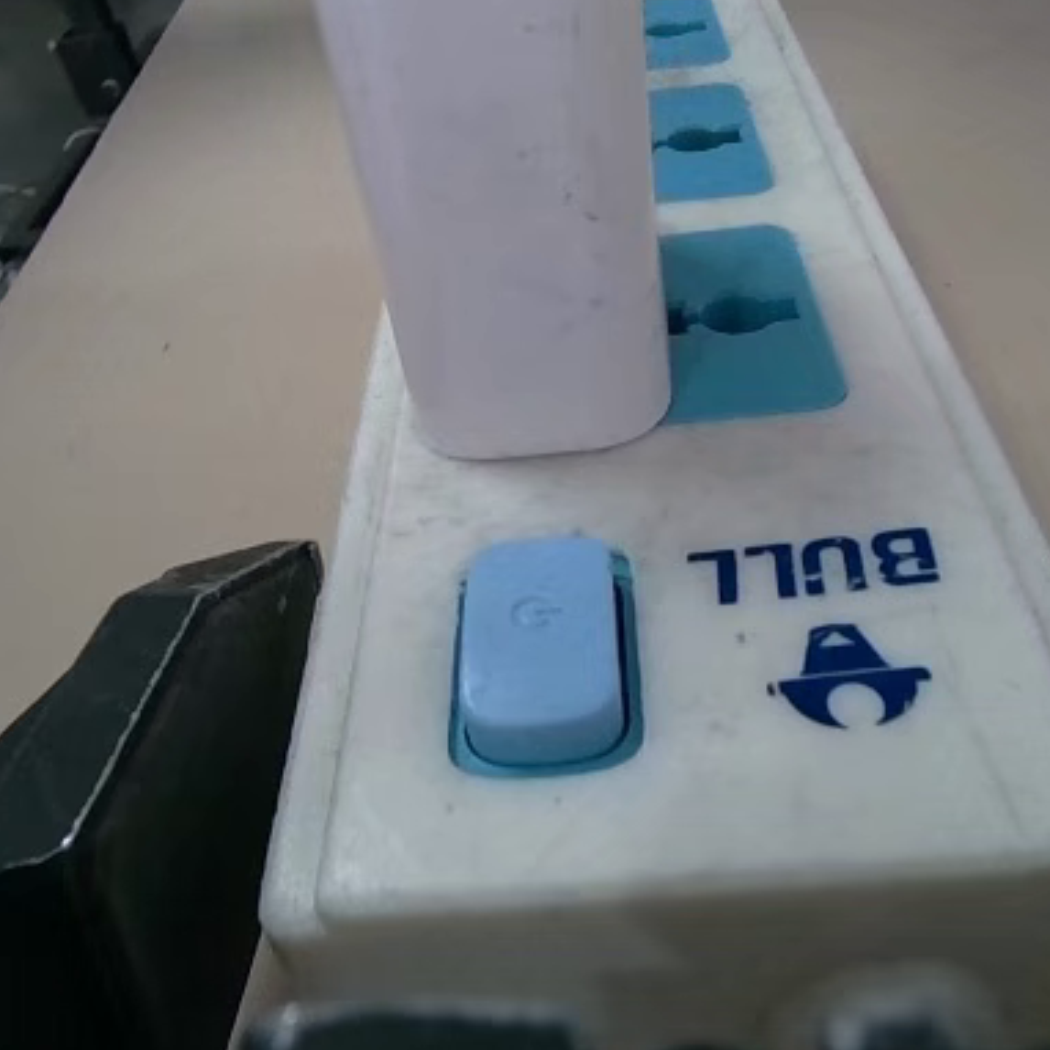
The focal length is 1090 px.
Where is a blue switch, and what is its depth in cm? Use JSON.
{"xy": [540, 652], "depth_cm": 7.2}
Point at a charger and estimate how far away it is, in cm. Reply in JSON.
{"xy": [485, 141], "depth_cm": 7.5}
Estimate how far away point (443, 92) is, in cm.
7.3
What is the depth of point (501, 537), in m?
0.09
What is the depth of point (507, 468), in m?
0.09
